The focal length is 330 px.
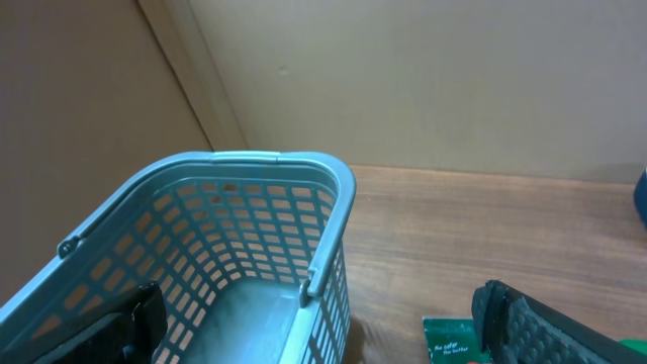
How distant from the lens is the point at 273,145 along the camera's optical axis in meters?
0.892

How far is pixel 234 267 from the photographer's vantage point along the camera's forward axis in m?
0.560

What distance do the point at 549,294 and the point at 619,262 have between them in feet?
0.402

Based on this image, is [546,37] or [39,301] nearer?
[39,301]

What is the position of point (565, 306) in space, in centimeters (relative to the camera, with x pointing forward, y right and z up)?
(45.6, 33.8, -17.4)

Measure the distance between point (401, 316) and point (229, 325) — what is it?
267 mm

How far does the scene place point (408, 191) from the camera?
706 millimetres

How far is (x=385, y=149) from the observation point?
0.755 m

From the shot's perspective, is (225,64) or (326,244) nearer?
(326,244)

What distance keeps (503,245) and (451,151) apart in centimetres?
22.3

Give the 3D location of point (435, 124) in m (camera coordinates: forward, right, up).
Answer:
(0.665, 0.224, 0.117)

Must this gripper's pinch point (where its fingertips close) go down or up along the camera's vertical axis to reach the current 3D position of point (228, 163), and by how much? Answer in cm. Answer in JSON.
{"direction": "up", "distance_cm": 5.7}

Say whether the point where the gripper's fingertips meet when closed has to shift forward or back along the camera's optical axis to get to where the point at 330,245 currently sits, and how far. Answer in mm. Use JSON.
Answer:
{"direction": "forward", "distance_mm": 172}

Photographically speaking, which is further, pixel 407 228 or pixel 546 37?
pixel 407 228

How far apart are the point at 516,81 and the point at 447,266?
33.4cm

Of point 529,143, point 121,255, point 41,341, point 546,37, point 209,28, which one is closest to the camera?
point 41,341

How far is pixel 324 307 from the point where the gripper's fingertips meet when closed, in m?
0.173

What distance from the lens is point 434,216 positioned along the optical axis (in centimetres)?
63.5

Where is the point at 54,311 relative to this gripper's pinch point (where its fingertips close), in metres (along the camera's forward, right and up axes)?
(0.204, -0.248, -0.085)

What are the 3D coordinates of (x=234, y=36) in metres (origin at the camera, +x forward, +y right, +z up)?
(0.710, -0.197, 0.317)

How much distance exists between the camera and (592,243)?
0.519 meters

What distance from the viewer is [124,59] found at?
586 mm

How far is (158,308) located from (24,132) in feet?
1.707

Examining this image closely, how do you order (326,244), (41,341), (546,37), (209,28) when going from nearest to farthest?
(41,341) < (326,244) < (546,37) < (209,28)

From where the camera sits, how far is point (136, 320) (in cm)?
8.2

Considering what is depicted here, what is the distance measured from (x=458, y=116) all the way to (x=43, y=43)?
2.252 ft

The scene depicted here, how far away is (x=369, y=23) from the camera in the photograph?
583 millimetres
